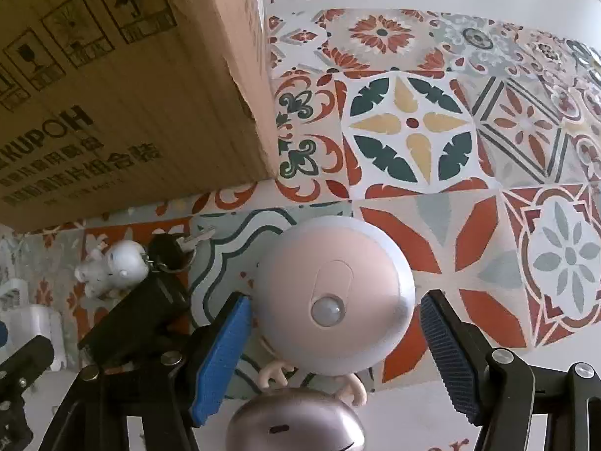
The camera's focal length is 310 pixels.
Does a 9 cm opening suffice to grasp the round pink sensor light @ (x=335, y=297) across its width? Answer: Yes.
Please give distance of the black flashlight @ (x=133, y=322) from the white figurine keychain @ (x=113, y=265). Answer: ~3.2 cm.
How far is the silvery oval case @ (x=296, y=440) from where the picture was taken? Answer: ~9.7 cm.
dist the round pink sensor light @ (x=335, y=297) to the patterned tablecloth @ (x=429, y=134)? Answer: ~12.0 cm.
